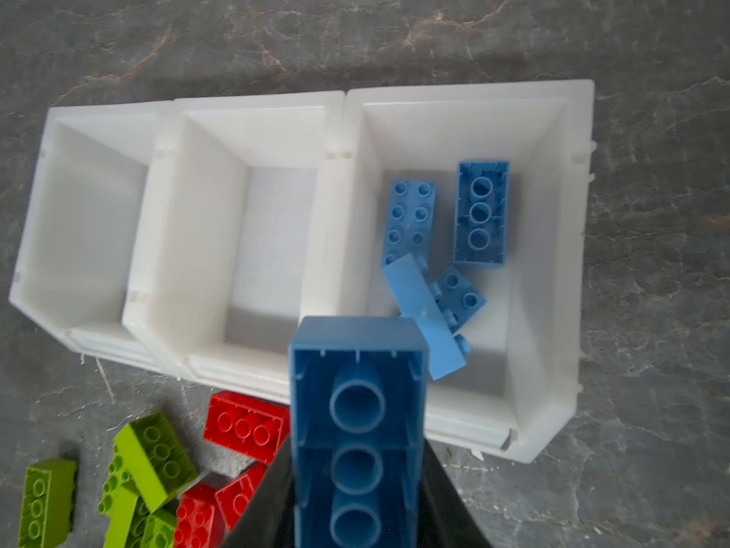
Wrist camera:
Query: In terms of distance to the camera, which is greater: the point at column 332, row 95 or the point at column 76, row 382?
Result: point at column 76, row 382
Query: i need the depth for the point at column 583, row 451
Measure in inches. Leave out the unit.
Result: 7.7
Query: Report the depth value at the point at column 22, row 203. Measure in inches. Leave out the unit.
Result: 13.5
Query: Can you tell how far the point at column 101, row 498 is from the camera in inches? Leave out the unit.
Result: 10.8
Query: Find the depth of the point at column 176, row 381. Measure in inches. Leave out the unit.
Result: 10.5
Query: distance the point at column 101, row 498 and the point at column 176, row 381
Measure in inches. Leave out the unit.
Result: 5.1
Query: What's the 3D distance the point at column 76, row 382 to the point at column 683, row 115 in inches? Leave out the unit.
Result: 21.1
